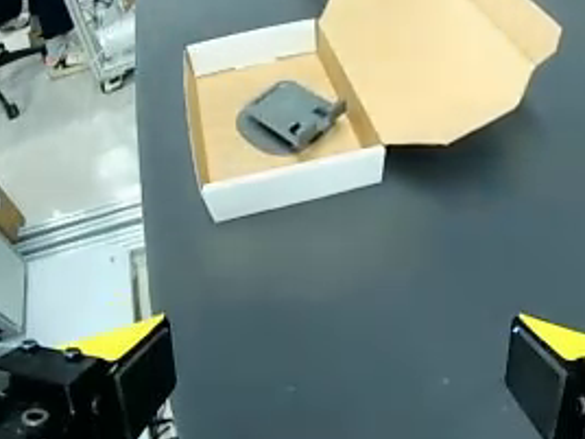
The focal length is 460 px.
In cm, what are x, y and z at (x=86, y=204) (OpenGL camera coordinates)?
(-66.3, 3.4, -137.3)

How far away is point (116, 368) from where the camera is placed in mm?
91

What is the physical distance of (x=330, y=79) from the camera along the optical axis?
0.442 meters

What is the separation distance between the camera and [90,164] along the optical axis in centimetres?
147.8

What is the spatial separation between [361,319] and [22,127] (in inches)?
72.74

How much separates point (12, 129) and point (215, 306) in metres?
1.812

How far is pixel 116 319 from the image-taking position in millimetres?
1056

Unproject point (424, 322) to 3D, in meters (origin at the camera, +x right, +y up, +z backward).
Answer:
(0.087, -0.071, -0.296)

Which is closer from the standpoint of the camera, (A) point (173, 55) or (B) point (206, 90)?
(B) point (206, 90)

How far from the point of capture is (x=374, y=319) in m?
0.303

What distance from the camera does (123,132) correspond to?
1.554 metres

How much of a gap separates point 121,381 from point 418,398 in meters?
0.226

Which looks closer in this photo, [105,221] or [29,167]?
[105,221]

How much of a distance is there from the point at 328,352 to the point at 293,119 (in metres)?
0.205

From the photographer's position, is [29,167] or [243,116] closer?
[243,116]

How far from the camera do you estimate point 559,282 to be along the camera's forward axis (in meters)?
0.296

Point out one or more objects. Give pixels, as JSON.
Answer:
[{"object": "box", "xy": [215, 180]}]

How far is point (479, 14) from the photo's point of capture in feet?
1.171
